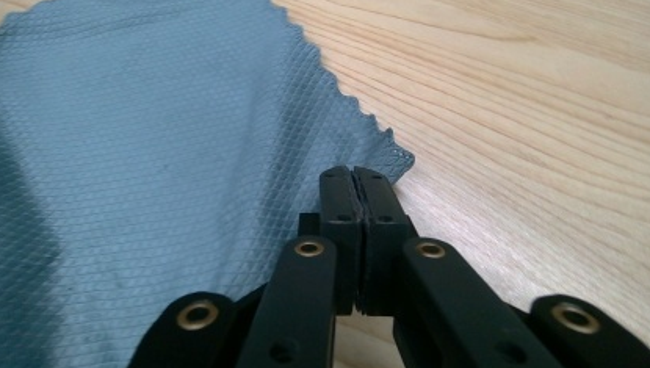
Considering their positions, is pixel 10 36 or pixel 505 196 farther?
pixel 10 36

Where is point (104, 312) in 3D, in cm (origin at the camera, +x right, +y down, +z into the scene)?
(-5.8, 3.4, 8.8)

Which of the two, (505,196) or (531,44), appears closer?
(505,196)

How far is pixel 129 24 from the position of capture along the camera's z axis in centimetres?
15.6

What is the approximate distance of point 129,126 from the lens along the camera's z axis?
12.1 centimetres

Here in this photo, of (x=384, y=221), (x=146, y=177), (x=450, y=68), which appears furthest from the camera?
(x=450, y=68)

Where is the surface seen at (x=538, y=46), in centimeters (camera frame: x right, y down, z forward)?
(8.8, -5.7, 14.0)

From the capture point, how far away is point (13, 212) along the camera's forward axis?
0.099 meters

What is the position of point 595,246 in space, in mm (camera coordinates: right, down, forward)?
(85, 20, 106)

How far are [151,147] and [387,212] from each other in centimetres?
8.3

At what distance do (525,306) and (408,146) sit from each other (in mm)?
62

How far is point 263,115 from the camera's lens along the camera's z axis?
0.373 feet

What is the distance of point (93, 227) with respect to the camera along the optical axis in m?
0.098

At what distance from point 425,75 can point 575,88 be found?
5.7cm

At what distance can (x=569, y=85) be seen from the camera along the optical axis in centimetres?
13.1

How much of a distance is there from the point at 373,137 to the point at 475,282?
0.191ft

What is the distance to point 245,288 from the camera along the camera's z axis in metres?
0.088

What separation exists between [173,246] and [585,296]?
0.121 m

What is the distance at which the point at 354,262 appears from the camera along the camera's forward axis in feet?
0.260

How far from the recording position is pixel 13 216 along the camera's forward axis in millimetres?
99

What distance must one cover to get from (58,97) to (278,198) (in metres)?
0.105

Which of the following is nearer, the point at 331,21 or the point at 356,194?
the point at 356,194

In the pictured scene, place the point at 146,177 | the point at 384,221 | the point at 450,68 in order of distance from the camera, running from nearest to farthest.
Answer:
the point at 384,221
the point at 146,177
the point at 450,68
